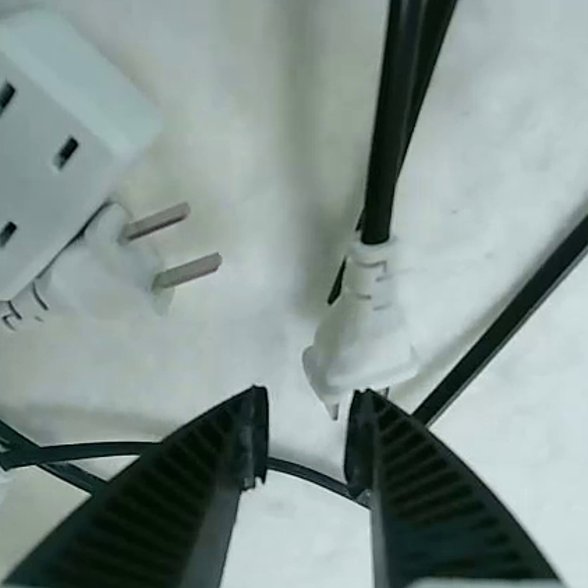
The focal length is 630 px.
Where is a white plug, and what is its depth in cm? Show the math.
Position in the image: (358, 340)
Endpoints: (315, 336), (405, 318)
Apparent size = √((405 - 315)² + (336 - 318)²) = 92 px
True size ≈ 2.0 cm
Distance from the camera = focal length · true size / apparent size = 630 · 2.0 / 92 = 13.7 cm
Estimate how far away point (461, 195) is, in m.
0.125
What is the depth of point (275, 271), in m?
0.137
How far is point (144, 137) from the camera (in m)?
0.109
